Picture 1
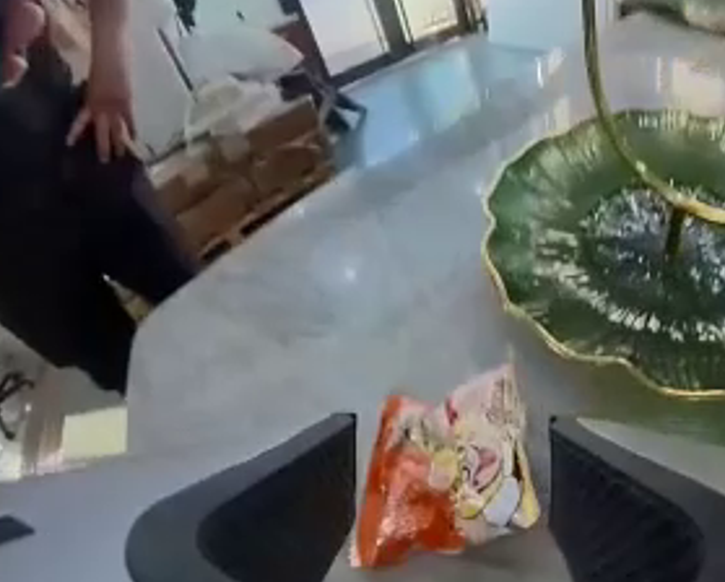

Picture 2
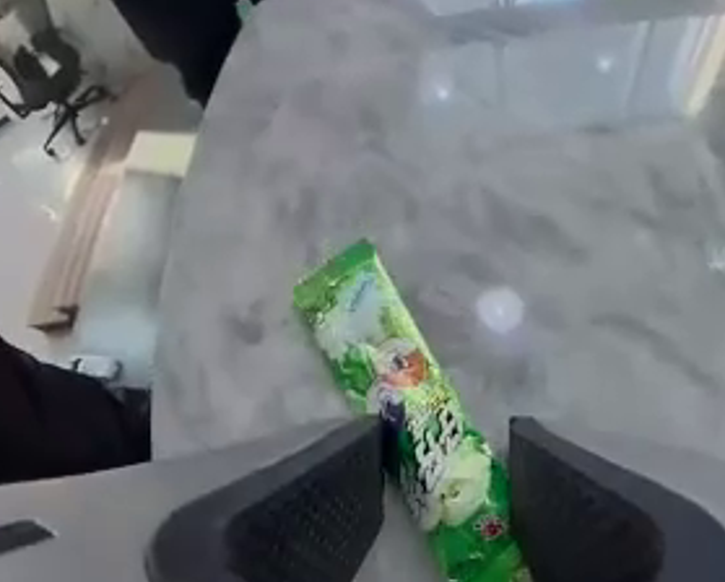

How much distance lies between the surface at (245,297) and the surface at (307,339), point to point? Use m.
0.03
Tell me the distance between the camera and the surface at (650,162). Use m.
0.12
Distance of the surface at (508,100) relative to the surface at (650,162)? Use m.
0.07
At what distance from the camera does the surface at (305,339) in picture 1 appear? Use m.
0.28
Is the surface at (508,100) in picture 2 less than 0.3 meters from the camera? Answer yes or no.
yes
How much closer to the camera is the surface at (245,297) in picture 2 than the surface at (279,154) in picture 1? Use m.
1.55
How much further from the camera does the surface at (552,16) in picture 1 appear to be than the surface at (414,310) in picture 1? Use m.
1.83
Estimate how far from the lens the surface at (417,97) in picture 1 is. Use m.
2.53
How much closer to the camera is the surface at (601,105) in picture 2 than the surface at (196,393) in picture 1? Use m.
0.16
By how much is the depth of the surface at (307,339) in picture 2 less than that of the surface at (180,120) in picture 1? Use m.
2.53
